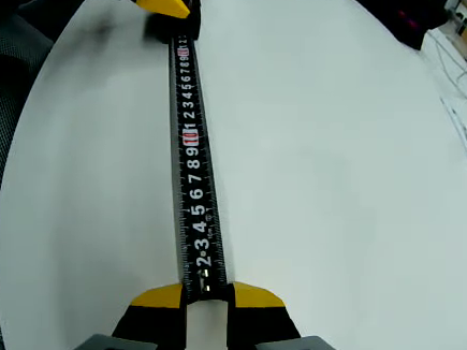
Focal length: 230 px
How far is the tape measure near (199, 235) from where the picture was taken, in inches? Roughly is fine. 5
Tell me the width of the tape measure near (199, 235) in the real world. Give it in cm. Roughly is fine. 2
